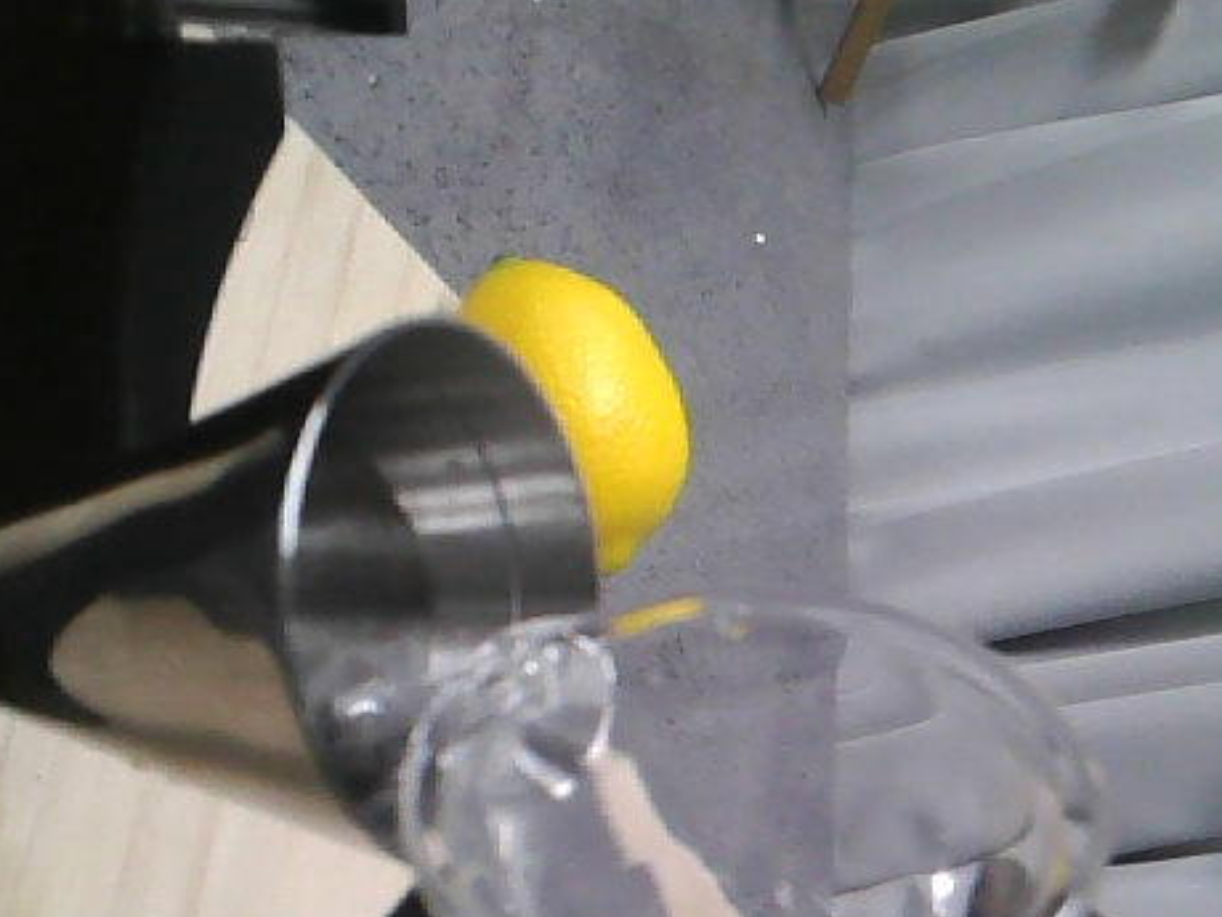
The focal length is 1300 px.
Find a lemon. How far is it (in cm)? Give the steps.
Position in the image: (583, 341)
Edge pixels: (521, 259), (665, 520)
Size in pixels = √((665 - 521)² + (520 - 259)²) = 298 px
Physical size ≈ 8.0 cm
Distance = focal length · physical size / size in pixels = 1300 · 8.0 / 298 = 34.9 cm
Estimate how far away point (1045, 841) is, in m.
0.117
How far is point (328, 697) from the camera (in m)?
0.114
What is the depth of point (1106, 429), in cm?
74.5
